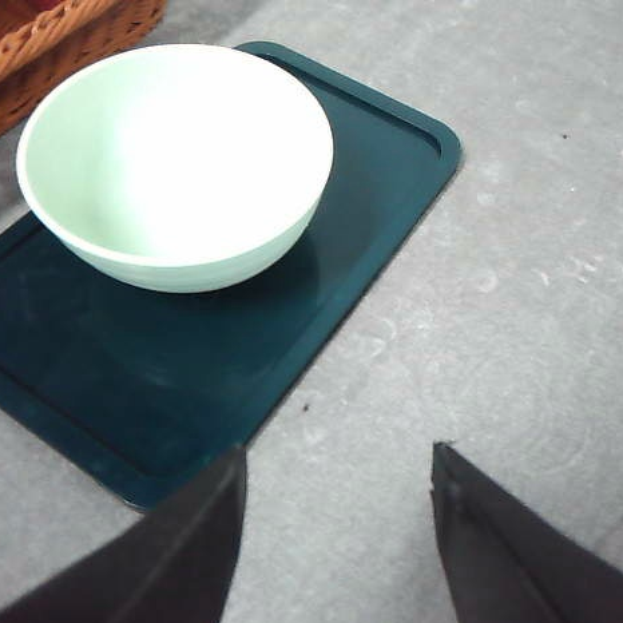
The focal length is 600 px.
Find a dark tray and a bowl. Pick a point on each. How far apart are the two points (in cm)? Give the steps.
Dark tray: at (142, 381), depth ≈ 26.9 cm
Bowl: at (174, 161), depth ≈ 31.3 cm
Difference in the image plane ≈ 10.9 cm
Depth difference = 31.3 - 26.9 = 4.4 cm
Total distance = √(difference in the image plane² + depth difference²) = √(10.9² + 4.4²) = 11.8 cm
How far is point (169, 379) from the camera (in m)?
0.270
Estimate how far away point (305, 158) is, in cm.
28.2
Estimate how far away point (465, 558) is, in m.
0.100
